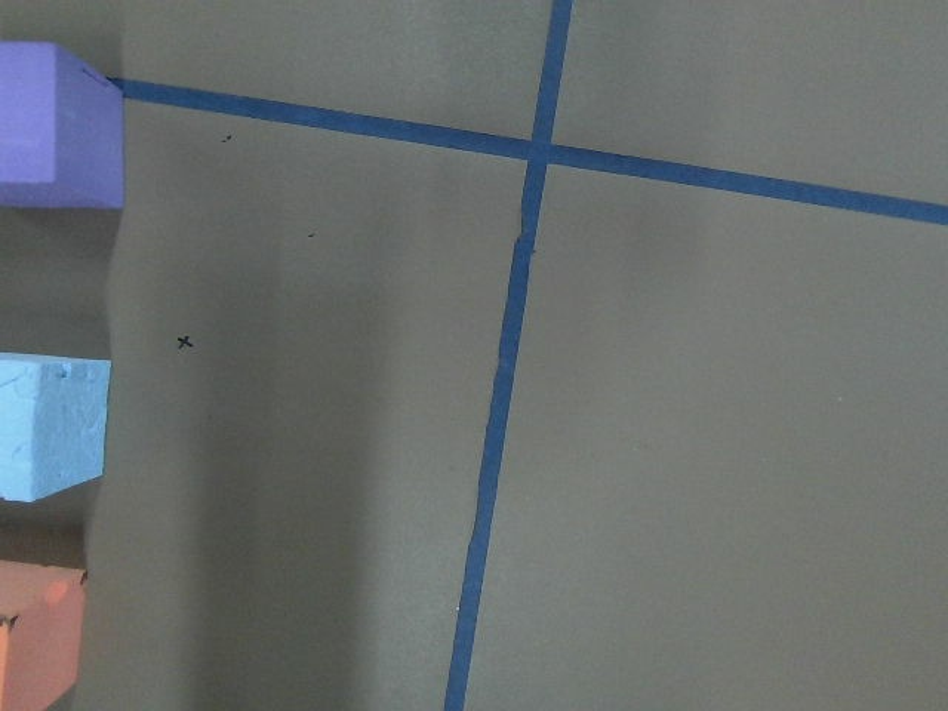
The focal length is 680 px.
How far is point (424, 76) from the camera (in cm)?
35.5
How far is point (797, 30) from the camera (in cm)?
36.1
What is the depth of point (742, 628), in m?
0.371
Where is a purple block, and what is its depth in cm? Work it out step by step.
Position in the image: (61, 110)
Endpoints: (61, 49), (61, 206)
Apparent size = 206 - 49 = 157 px
Actual size ≈ 7.3 cm
Distance from the camera = focal length × actual size / apparent size = 680 × 7.3 / 157 = 31.6 cm
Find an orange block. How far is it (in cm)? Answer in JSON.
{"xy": [40, 599], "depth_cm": 32.1}
